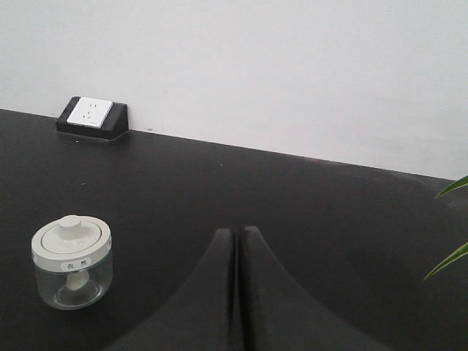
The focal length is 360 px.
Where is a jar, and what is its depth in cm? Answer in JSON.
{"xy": [72, 261], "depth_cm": 37.8}
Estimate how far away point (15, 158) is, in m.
0.74
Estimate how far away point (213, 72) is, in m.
0.85
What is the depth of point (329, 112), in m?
0.84
